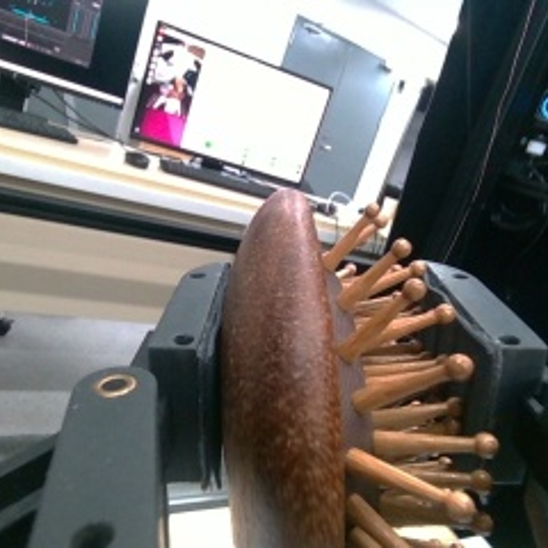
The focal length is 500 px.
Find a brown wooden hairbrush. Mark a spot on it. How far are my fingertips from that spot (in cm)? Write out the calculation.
Where the fingertips would meet: at (320, 302), depth ≈ 11.2 cm
Brown wooden hairbrush: at (302, 405), depth ≈ 7.1 cm
Forward = object depth − fingertip depth = 7.1 − 11.2 = -4.1 cm
Right of the fingertips ≈ -0.6 cm
Down from the fingertips ≈ 1.2 cm
Total distance = √(forward² + right² + down²) = √((-4.1)² + (-0.6)² + 1.2²) = 4.3 cm
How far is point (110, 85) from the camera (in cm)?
149.0
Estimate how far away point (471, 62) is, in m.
1.19
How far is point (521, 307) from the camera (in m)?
1.37
